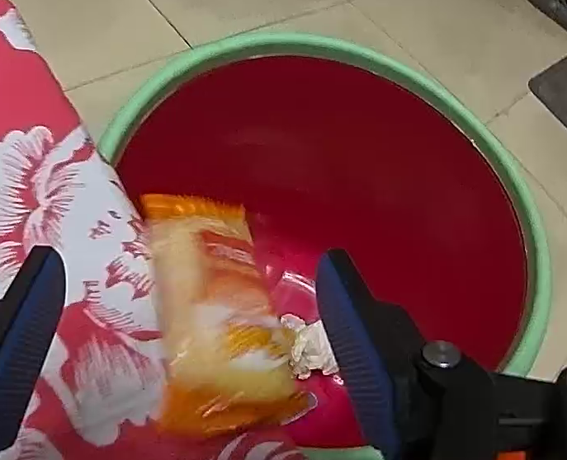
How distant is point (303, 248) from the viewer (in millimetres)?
465

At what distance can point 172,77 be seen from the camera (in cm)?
26.4

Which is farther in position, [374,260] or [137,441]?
[374,260]

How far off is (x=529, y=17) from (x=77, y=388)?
1.81m

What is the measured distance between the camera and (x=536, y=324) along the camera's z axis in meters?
0.22

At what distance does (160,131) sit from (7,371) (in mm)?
218

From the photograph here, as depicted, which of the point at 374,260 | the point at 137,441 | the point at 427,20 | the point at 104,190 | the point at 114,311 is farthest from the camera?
the point at 427,20

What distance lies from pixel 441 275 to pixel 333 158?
114mm

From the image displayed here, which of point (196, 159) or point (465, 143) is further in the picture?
point (196, 159)

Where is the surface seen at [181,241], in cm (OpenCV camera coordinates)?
(-3.5, 0.4, 17.7)

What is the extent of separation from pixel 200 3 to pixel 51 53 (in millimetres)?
399

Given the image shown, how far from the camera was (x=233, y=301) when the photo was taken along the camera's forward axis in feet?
0.54

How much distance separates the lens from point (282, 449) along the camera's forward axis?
0.16 meters

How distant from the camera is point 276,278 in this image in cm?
48.3

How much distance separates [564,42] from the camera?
1.48 meters

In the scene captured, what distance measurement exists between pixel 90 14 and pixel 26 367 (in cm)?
115.8

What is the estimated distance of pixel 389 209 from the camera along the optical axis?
37.4 cm

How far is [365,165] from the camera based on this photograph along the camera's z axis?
35.9 cm

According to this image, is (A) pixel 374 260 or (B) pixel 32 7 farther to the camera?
(B) pixel 32 7

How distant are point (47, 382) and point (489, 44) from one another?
1493 mm

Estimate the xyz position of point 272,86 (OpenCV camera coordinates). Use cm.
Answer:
(-0.6, -9.0, 30.9)

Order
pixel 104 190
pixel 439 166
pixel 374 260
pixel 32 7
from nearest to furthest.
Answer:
1. pixel 104 190
2. pixel 439 166
3. pixel 374 260
4. pixel 32 7

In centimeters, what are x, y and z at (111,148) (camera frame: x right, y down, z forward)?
(-8.6, -4.0, 24.1)
